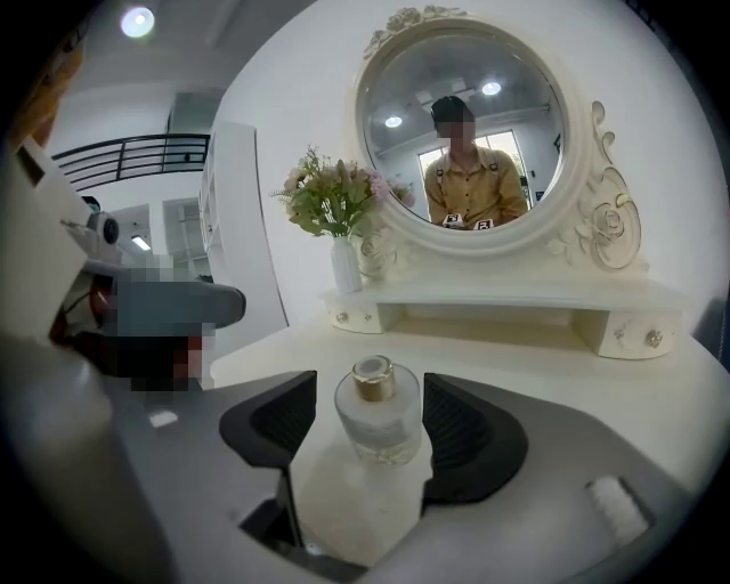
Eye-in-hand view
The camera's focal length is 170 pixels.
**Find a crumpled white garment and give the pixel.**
not visible

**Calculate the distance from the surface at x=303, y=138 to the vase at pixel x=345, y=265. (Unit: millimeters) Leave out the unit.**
525

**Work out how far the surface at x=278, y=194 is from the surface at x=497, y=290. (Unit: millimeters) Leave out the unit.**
465

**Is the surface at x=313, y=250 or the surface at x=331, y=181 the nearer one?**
surface at x=331, y=181

